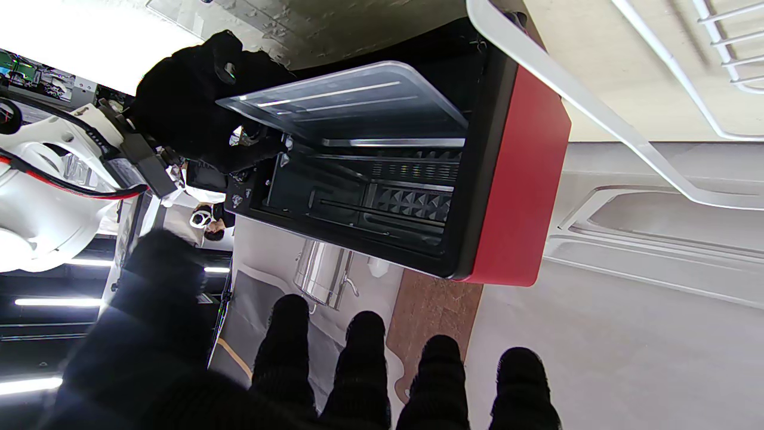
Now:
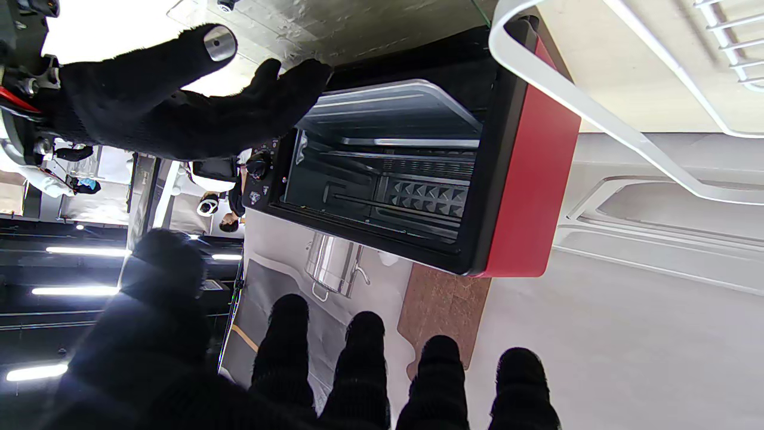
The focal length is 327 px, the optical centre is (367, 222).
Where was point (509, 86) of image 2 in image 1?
[496, 80]
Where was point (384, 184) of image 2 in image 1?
[372, 191]
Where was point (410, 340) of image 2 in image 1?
[399, 354]
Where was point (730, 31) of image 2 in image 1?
[720, 26]
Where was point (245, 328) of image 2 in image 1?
[231, 342]
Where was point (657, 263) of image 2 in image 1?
[651, 275]
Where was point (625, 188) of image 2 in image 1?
[617, 198]
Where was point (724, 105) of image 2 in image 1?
[716, 110]
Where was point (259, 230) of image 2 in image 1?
[249, 241]
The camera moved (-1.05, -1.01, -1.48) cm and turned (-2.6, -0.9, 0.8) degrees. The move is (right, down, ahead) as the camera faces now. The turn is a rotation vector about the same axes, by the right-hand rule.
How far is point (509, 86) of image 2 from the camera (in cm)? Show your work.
Match in image 1: (496, 80)
Lens distortion: small
Without the rotation = (496, 80) rotated by (2.6, 0.9, -0.8) degrees = (503, 59)
Disparity in y = 59 − 86 = -27 px
Pixels from centre = 59 − 222 = -163 px
Depth = (focal length × move down − pixels from centre × move ahead) ÷ disparity = (327 × (-1.01) − (-163) × (-1.48)) ÷ (-27) = (-330.27 − 241.24) ÷ (-27) = -571.51 ÷ (-27) = 21.2 cm
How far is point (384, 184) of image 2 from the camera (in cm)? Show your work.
Match in image 1: (372, 191)
Lens distortion: small
Without the rotation = (372, 191) rotated by (2.6, 0.9, -0.8) degrees = (377, 176)
Disparity in y = 176 − 184 = -8 px, too small to triangulate
Estimated depth ≈ 48.3 cm
